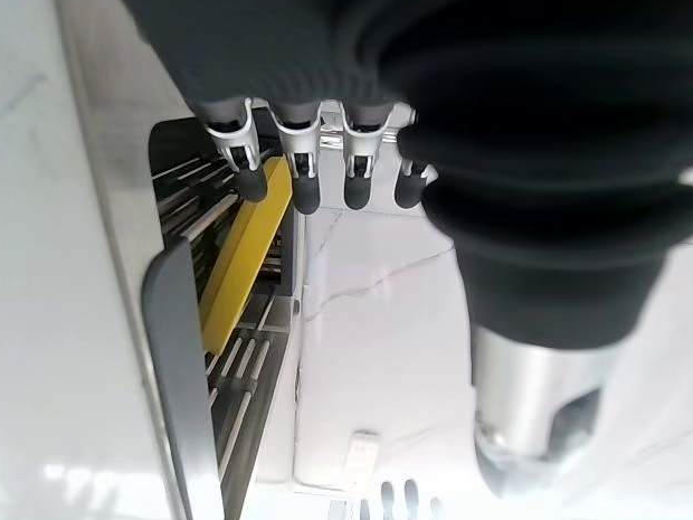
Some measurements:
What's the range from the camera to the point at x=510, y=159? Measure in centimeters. 4.9 cm
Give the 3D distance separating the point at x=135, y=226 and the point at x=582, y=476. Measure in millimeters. 1104 mm
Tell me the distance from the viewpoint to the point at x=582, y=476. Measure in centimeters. 81.7 cm
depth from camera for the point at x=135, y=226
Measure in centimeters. 9.6 cm
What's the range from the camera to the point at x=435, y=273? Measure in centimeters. 65.9 cm
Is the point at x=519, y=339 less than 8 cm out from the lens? yes
